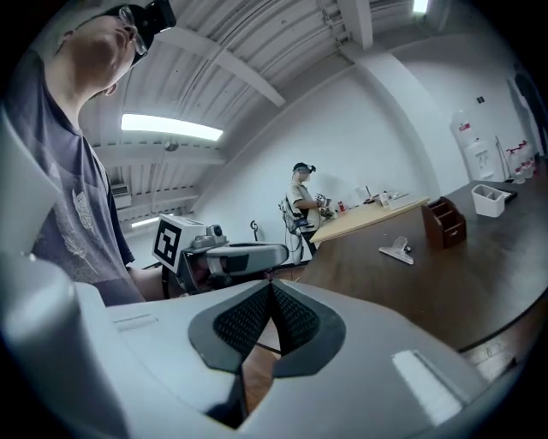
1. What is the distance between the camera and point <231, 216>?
3.00 metres.
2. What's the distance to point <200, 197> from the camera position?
3.48 metres.
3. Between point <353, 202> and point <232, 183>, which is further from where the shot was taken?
Point <232, 183>.
